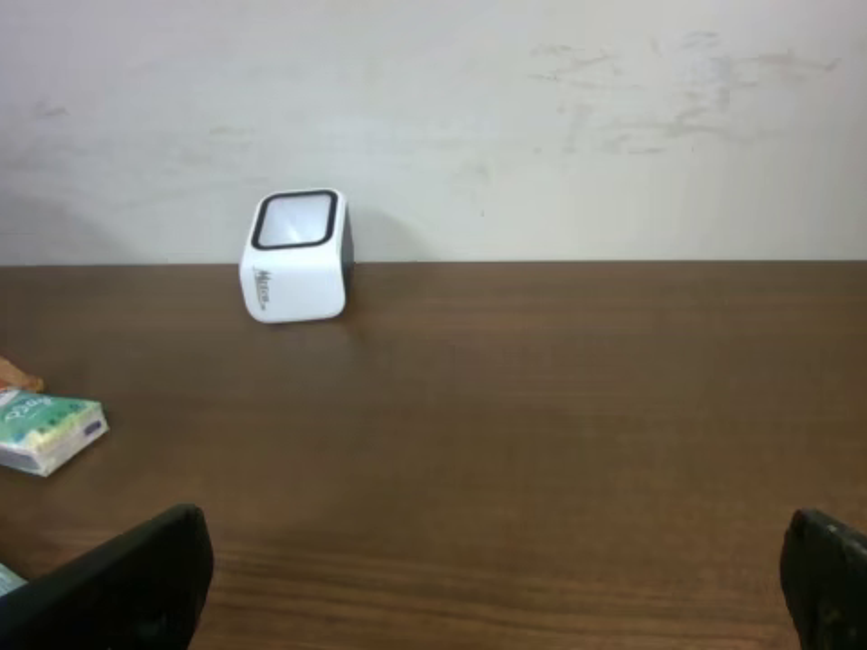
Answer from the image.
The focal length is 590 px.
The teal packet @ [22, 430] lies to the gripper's left.
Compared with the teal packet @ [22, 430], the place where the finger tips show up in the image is lower.
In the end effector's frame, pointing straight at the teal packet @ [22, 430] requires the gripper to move down.
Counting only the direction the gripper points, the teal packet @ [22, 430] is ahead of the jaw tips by 8.9 inches.
